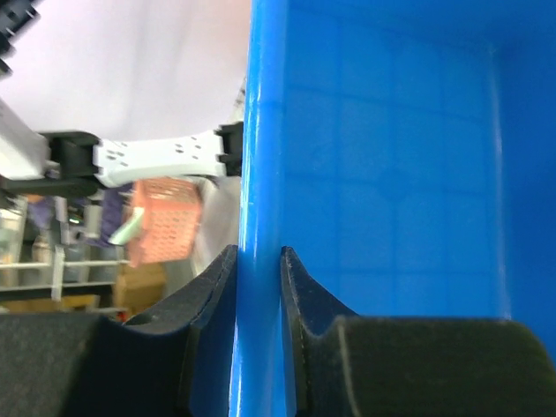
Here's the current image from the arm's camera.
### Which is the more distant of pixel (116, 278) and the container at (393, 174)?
pixel (116, 278)

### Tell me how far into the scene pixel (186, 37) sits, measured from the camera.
0.706 m

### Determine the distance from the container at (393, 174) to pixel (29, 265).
3.750 m

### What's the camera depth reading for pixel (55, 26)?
0.608 m

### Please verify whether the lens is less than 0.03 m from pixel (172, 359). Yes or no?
no

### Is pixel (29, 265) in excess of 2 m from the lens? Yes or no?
yes

